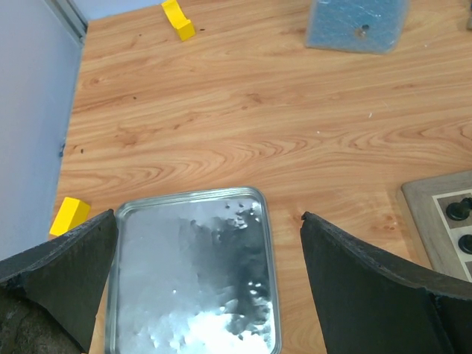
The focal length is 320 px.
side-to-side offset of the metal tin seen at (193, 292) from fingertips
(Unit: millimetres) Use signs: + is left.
18
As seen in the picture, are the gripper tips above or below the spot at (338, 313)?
Above
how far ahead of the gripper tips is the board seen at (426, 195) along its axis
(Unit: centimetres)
10.6
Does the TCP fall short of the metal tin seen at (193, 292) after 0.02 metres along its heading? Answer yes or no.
Yes
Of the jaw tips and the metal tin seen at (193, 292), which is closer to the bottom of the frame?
The metal tin seen at (193, 292)
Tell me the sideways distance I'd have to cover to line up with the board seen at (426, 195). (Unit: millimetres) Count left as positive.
-210
